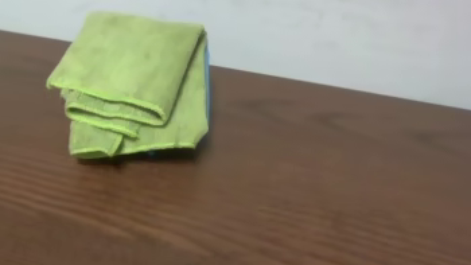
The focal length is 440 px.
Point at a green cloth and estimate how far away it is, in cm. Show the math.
Location: (128, 74)
Endpoints: (47, 85), (205, 83)
Size in the image = √((205 - 47)² + (85 - 83)²) = 158 px
Actual size ≈ 14.6 cm
Depth = focal length · actual size / size in the image = 440 · 14.6 / 158 = 40.7 cm
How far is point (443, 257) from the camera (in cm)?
34.2
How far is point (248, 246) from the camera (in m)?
0.336
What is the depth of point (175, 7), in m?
0.639
